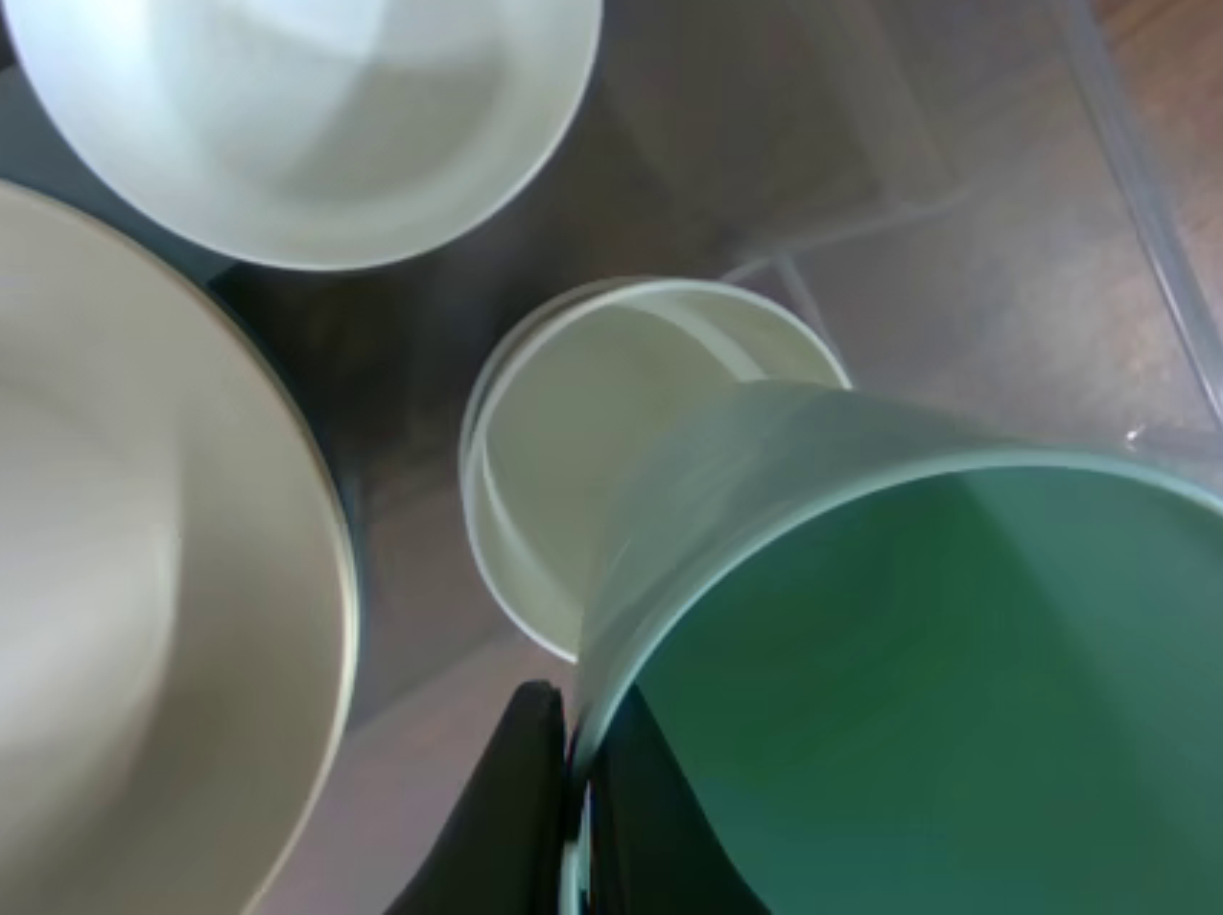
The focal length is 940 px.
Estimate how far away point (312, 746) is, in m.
0.216
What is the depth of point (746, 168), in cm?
28.4
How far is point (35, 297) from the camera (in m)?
0.214
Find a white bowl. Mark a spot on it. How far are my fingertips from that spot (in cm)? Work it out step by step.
Where the fingertips would meet: at (579, 730), depth ≈ 9.5 cm
White bowl: at (306, 41), depth ≈ 23.1 cm
Forward = object depth - fingertip depth = 23.1 - 9.5 = 13.6 cm
Right of the fingertips ≈ -6.9 cm
Down from the fingertips ≈ -12.3 cm
Total distance = √(forward² + right² + down²) = √(13.6² + (-6.9)² + (-12.3)²) = 19.6 cm
